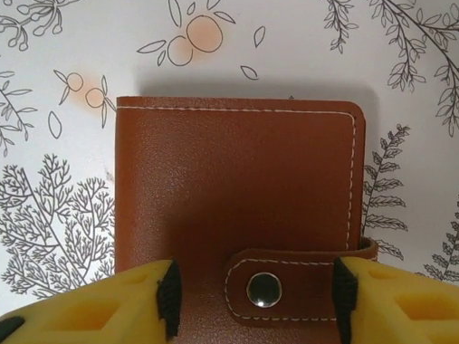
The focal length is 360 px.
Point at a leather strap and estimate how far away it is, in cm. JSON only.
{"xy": [303, 275], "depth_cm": 9.5}
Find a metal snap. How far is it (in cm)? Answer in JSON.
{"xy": [263, 287], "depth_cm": 9.5}
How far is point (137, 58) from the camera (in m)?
0.12
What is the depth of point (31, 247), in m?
0.12
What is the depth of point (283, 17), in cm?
11.5
